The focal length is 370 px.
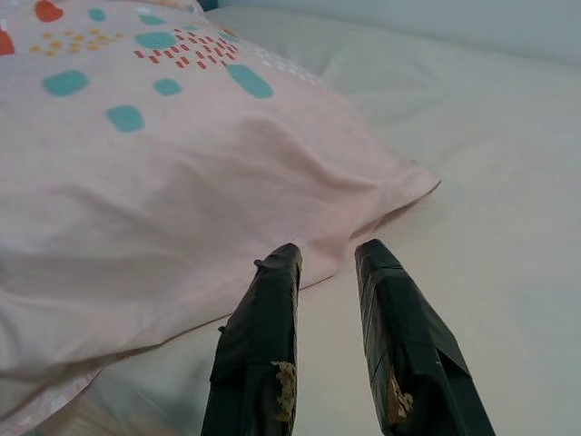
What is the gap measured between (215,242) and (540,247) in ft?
0.928

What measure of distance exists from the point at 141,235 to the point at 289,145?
0.364 feet

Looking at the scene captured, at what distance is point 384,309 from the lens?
0.074 meters

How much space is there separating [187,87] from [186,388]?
19.6cm

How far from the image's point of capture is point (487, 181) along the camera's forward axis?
39.3cm

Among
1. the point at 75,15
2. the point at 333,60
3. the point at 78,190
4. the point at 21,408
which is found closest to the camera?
the point at 78,190

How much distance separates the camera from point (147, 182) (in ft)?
0.717

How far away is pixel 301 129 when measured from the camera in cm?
26.8

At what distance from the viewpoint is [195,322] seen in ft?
0.850

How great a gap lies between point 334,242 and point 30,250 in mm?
202

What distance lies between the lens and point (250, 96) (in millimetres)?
256

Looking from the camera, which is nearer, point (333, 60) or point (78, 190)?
point (78, 190)

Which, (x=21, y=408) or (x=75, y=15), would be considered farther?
(x=75, y=15)

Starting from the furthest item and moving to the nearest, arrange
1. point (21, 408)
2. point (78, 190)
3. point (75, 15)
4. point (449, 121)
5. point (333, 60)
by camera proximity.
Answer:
point (333, 60)
point (449, 121)
point (75, 15)
point (21, 408)
point (78, 190)

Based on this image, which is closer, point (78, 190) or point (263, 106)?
point (78, 190)

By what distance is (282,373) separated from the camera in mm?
63

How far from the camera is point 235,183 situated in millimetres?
243

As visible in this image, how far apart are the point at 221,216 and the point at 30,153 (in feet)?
0.374

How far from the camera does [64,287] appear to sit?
0.217 metres

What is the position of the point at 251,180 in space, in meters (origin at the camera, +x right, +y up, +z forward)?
(-0.026, 0.022, 0.249)

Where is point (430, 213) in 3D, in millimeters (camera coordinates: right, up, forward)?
(134, 0, 349)

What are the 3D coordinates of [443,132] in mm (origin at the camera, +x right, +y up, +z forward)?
(196, 103, 469)

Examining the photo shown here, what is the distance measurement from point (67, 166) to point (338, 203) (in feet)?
0.620
